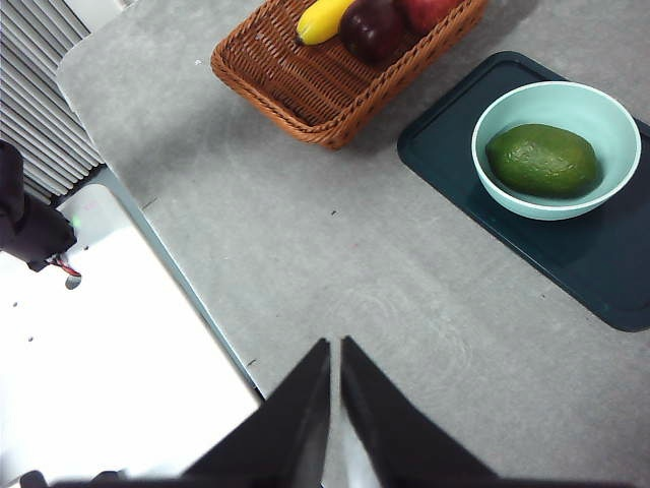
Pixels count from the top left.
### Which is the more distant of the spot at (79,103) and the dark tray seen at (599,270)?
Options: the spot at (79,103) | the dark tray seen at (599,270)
the spot at (79,103)

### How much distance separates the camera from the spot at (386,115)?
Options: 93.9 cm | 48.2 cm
48.2 cm

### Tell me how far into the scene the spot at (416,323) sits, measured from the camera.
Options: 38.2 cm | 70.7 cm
38.2 cm

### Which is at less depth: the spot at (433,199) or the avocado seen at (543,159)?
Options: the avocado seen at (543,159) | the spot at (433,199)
the avocado seen at (543,159)

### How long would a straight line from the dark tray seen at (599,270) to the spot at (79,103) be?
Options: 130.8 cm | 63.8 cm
63.8 cm

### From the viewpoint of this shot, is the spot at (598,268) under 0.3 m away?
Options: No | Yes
No

